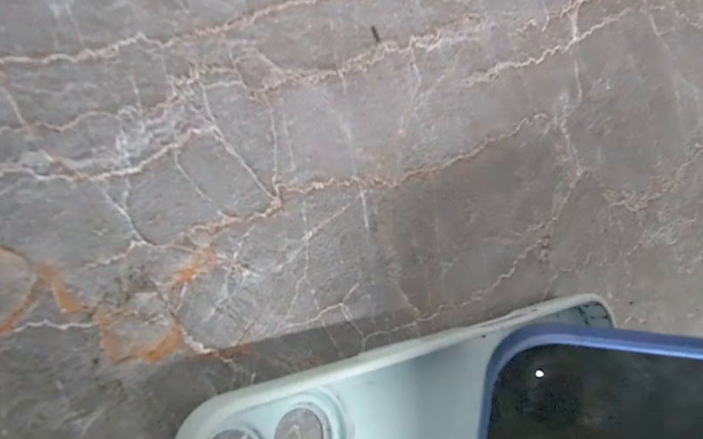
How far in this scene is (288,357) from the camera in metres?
0.133

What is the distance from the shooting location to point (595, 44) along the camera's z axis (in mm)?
224

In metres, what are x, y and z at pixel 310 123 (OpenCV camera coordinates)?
(-0.010, -0.021, 0.146)

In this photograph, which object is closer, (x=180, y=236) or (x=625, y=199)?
(x=180, y=236)

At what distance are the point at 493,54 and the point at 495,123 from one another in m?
0.020

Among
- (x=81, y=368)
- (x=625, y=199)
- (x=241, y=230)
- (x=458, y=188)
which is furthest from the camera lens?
(x=625, y=199)

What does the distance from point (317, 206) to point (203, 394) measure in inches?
1.97

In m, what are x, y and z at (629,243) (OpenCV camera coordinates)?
(0.100, 0.010, 0.223)

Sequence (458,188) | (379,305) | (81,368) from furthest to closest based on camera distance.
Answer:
(458,188) → (379,305) → (81,368)

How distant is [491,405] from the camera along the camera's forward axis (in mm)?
116

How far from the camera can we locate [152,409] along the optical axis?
0.113m

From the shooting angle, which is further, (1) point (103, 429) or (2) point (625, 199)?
(2) point (625, 199)

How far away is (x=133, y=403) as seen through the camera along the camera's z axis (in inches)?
4.37

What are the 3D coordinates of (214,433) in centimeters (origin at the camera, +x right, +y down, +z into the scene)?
(-2.9, 4.2, 11.8)

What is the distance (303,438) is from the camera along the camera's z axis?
131 mm

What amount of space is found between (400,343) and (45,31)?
0.104 m

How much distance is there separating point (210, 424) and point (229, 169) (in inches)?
2.05

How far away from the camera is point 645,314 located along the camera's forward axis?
22.4 centimetres

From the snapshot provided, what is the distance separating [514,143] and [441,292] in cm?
5.5

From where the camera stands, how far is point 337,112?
15.1 centimetres

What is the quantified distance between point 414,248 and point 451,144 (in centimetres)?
3.2

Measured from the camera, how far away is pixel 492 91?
0.188m

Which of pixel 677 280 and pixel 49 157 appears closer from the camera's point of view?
pixel 49 157
